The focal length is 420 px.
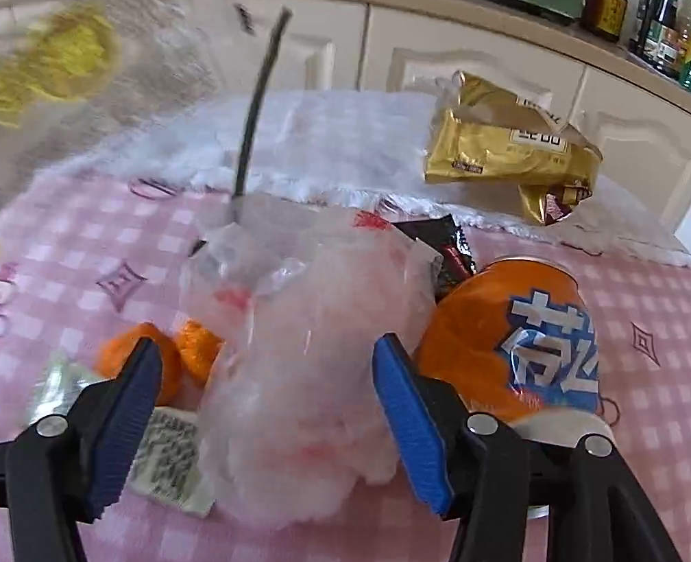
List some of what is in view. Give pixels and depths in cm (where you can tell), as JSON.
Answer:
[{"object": "printed paper slip", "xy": [168, 458], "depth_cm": 13.1}, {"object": "dark stem", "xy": [257, 101]}, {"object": "orange soda can", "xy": [511, 340], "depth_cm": 15.6}, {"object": "black wrapper", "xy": [450, 243], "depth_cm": 22.5}, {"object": "gold snack bag", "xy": [504, 149], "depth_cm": 23.9}, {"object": "crumpled clear plastic bag", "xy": [299, 361]}]

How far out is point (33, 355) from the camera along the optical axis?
14.9cm

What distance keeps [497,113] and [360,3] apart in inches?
19.60

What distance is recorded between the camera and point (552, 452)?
7.8 cm

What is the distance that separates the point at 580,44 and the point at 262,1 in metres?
0.575

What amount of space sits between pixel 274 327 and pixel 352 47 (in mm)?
681

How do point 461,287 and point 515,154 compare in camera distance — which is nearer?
point 461,287

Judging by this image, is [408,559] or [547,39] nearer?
[408,559]

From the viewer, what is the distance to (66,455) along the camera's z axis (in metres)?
0.064

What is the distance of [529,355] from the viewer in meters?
0.154

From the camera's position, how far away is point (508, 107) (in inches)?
9.71

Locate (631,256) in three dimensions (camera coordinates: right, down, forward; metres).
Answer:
(0.227, -0.012, 0.278)

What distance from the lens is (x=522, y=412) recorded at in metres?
0.141

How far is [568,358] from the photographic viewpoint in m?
0.157

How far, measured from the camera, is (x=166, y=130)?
0.956ft

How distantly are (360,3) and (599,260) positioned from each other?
0.570 meters

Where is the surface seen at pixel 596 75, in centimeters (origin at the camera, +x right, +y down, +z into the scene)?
(48.3, -34.8, 61.3)

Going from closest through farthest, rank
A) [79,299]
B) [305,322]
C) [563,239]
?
1. [305,322]
2. [79,299]
3. [563,239]
